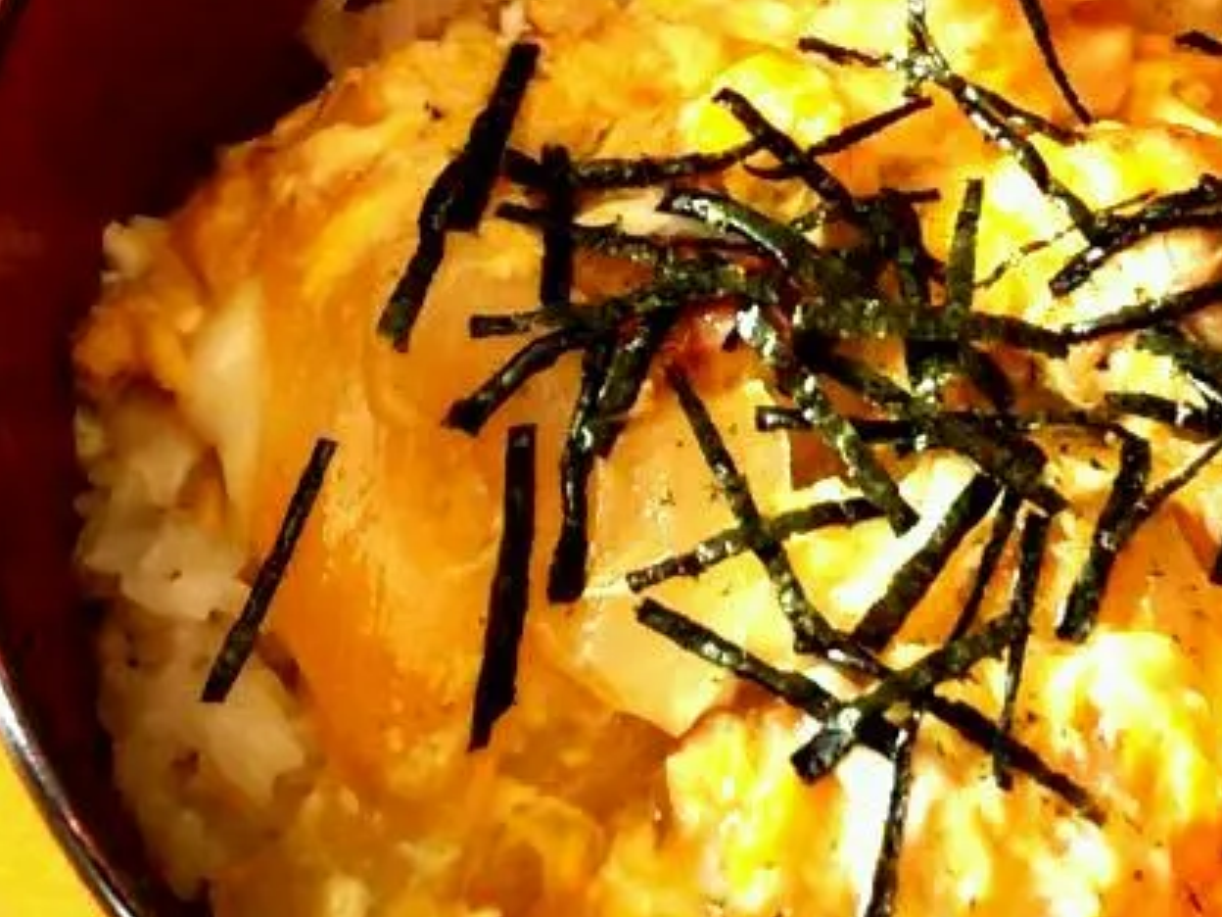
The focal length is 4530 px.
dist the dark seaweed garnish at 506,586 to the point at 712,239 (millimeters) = 36
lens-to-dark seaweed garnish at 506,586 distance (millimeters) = 378
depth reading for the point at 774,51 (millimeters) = 404
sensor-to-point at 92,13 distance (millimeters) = 394
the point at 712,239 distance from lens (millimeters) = 392
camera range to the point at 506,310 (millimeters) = 396
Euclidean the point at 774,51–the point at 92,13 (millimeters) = 60
